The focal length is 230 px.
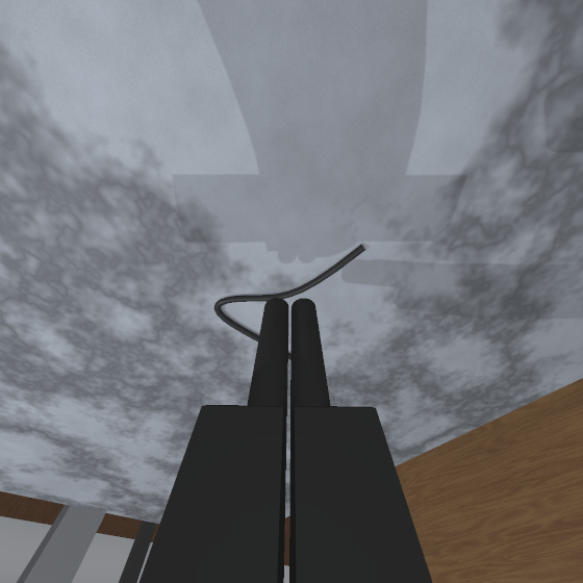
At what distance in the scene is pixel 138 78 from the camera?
11.2 centimetres

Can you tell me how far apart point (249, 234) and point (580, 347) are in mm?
322

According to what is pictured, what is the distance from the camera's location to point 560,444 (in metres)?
0.379

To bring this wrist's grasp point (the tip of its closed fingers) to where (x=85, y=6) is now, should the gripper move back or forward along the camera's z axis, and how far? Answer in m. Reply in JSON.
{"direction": "back", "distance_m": 0.018}

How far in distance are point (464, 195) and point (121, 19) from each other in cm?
19.9

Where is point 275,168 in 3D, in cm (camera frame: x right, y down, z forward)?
(-0.9, -7.2, 13.4)

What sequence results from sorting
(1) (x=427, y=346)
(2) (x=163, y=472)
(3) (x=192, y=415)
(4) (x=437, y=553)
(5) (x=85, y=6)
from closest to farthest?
(5) (x=85, y=6)
(1) (x=427, y=346)
(3) (x=192, y=415)
(2) (x=163, y=472)
(4) (x=437, y=553)

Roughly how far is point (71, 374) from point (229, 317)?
16.4 cm

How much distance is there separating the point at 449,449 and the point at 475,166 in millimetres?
579

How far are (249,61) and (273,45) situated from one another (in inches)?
0.51

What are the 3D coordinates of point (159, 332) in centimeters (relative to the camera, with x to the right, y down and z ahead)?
(-10.9, 3.4, 19.1)

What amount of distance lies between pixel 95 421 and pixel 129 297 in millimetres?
179

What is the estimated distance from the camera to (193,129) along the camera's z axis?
123 millimetres

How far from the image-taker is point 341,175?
137 mm

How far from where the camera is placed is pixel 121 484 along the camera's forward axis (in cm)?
32.5

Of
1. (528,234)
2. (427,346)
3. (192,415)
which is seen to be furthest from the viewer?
(192,415)

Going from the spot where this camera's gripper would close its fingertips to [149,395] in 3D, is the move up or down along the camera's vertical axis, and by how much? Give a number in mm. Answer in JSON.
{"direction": "down", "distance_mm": 94}

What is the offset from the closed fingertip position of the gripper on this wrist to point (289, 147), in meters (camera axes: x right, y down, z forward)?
(0.000, -0.090, 0.011)

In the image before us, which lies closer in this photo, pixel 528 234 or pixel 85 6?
pixel 85 6

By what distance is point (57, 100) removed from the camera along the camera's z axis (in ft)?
0.378

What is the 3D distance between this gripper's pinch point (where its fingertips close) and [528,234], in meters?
0.177

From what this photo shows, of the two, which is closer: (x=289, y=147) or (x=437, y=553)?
(x=289, y=147)

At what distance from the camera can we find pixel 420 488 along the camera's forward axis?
0.484 meters

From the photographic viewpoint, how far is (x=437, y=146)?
5.16 inches

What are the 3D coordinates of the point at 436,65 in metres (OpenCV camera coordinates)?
(0.072, -0.112, 0.114)

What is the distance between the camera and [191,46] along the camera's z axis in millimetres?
107

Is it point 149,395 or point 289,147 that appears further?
point 149,395
